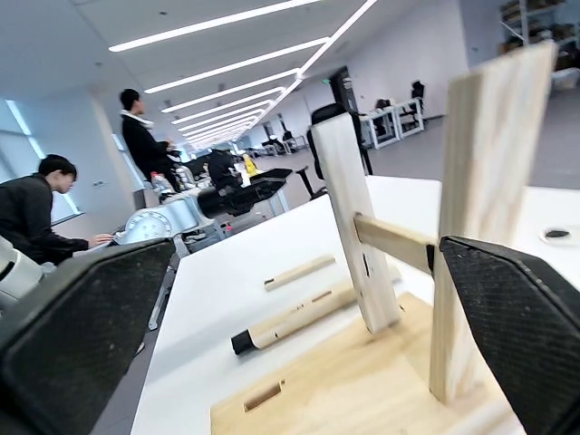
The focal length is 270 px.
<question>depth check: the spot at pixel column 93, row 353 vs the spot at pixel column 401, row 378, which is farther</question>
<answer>Comparing how far the spot at pixel column 93, row 353 and the spot at pixel column 401, row 378 are from the camera, the farther is the spot at pixel column 401, row 378.</answer>
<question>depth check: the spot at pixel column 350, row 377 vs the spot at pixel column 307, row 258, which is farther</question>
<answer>Comparing how far the spot at pixel column 350, row 377 and the spot at pixel column 307, row 258 are from the camera, the farther is the spot at pixel column 307, row 258.</answer>
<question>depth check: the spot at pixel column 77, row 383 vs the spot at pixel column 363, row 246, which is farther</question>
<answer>Comparing how far the spot at pixel column 77, row 383 and the spot at pixel column 363, row 246 are from the camera, the farther is the spot at pixel column 363, row 246.</answer>
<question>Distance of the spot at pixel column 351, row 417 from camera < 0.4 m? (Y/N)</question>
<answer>Y.</answer>
